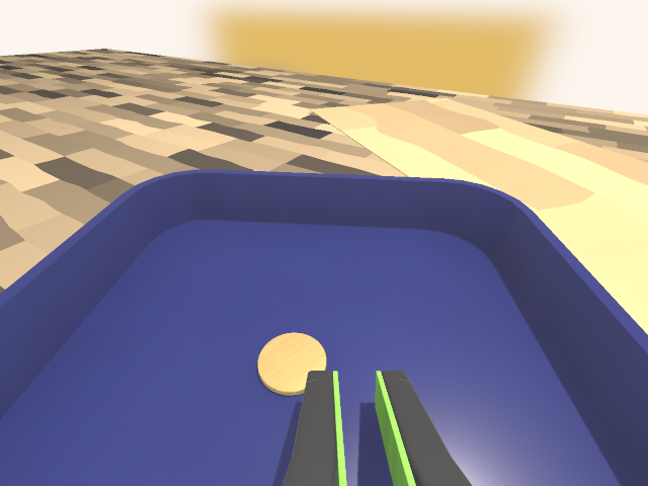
(1) What planar move lines the claw up with the coin at (290,362), no forward motion (meters)? Use a full sentence.
Solution: In its own frame, the gripper should go toward the coin at (290,362) by 0.021 metres left and 0.000 metres up.
(2) what's the forward distance to the coin at (290,362) from the fingertips along the gripper's axis
(in meters) Use a full sentence.
Solution: The forward offset of the coin at (290,362) from the gripper's fingertips along the gripper's axis is 0.013 metres.
(3) Is it the tray at (341,271) or the point at (348,331) that's closer to the gripper fingers? Use a full sentence.
Solution: Measured against the tray at (341,271) and the point at (348,331), the gripper tips sit closer to the point at (348,331).
(4) How deep is the point at (448,379) relative to the fingertips, in the gripper's pointing direction (meters)? Use a full sentence.
Solution: The approach-axis offset between the TCP and the point at (448,379) is 0.011 metres.
